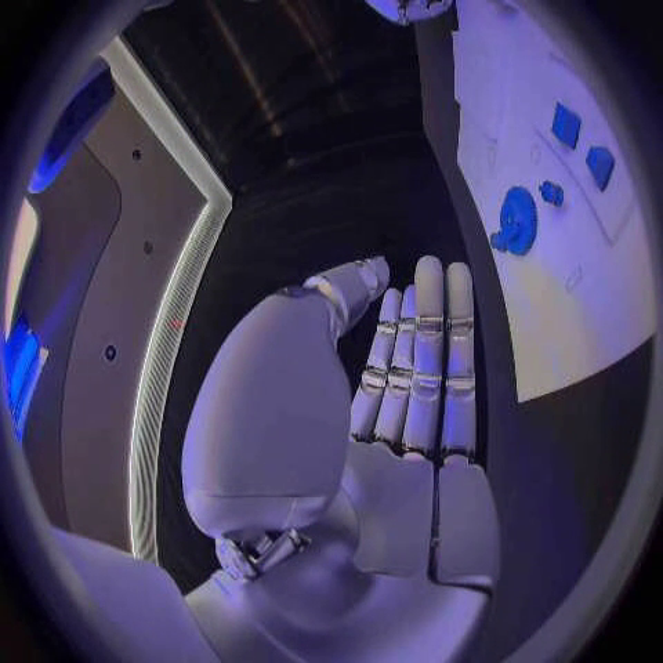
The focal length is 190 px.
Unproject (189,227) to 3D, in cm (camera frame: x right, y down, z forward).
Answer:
(-116.6, -67.1, 114.4)

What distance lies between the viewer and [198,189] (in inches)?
45.06

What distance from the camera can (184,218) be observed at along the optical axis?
109.7cm

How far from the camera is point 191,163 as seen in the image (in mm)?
1032

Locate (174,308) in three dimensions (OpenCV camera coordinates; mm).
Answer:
(-1161, -129, 1054)

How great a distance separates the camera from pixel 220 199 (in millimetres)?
1295

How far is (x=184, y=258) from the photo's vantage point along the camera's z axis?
3.630 feet

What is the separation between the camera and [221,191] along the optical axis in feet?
4.24

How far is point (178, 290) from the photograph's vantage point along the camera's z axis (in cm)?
107.6

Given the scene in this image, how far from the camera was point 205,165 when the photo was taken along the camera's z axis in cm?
112.9
